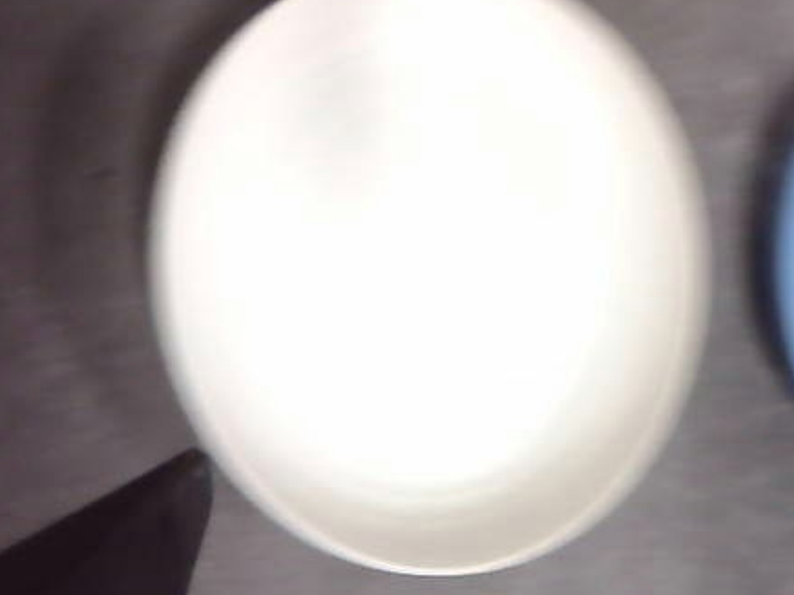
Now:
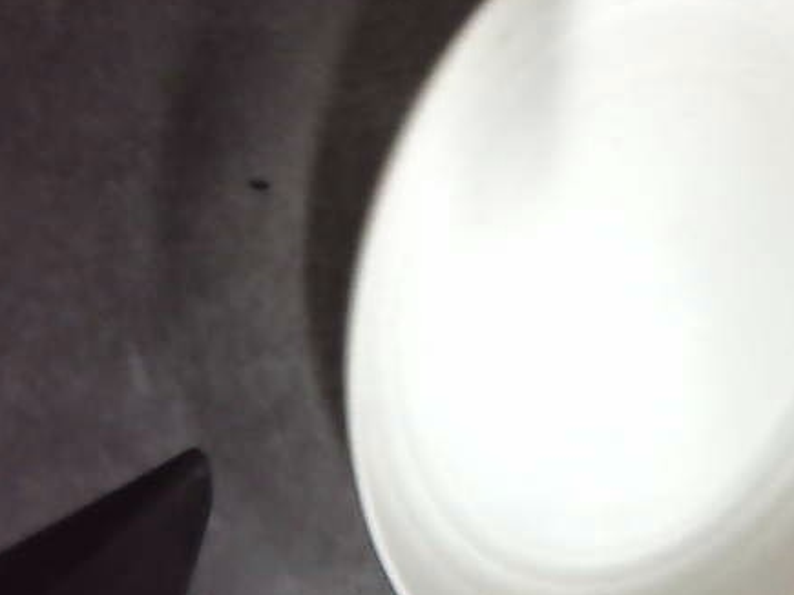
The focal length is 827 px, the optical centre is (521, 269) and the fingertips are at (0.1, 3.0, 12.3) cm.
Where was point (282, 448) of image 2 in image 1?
[129, 362]
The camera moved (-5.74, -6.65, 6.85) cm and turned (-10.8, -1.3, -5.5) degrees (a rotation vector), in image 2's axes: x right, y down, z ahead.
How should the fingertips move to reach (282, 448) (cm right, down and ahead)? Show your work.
Match in image 1: (129, 362)
Lens distortion: small
Corrected for the turn = (129, 362) rotated by (10.8, 1.3, 5.5) degrees = (152, 169)
Disparity in y = 169 - 448 = -279 px
Pixels from centre = 169 - 269 = -100 px
Depth = (focal length * move down - pixels from centre * move ahead) / disparity = (827 * (-6.65) - (-100) * 6.85) / (-279) = (-5499.55 - (-685)) / (-279) = -4814.55 / (-279) = 17.3 cm
Right of the camera = (x - centre x) * depth / focal length = (282 - 521) * 17.3 / 827 = -5.0 cm
Down from the camera = (y - centre y) * depth / focal length = (448 - 269) * 17.3 / 827 = 3.7 cm
From the fingertips = (right, down, depth) - fingertips = (-5.0, 3.7, 17.3) - (0.1, 3.0, 12.3) = (-5.1, 0.7, 5.0) cm
If I closed now, would that point be between the fingertips? no
